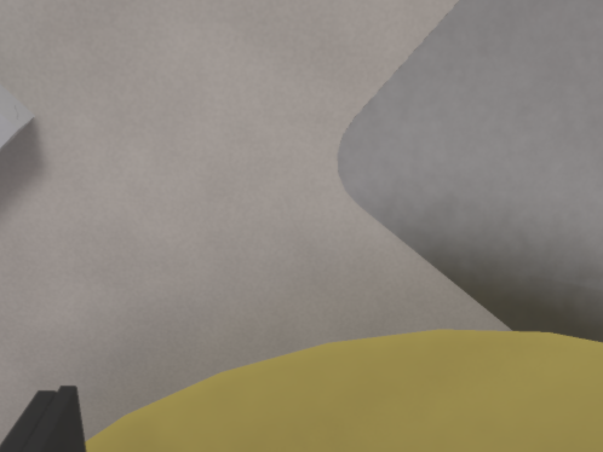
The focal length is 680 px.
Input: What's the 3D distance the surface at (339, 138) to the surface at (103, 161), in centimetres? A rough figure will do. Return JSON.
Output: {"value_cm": 5}
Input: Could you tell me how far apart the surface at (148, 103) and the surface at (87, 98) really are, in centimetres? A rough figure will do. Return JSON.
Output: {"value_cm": 1}
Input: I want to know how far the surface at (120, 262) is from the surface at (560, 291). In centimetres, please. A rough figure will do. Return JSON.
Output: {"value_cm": 10}
